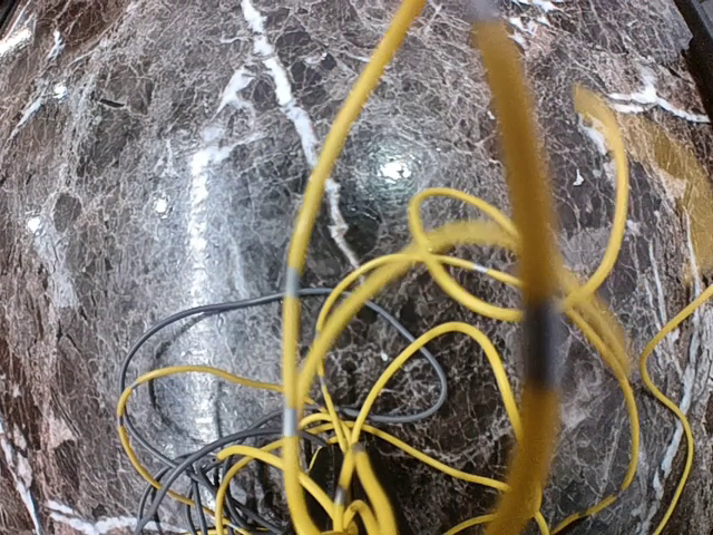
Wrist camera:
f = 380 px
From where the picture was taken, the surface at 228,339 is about 11 cm away.
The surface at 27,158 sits 13 cm from the camera.
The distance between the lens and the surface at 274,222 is 11 cm.
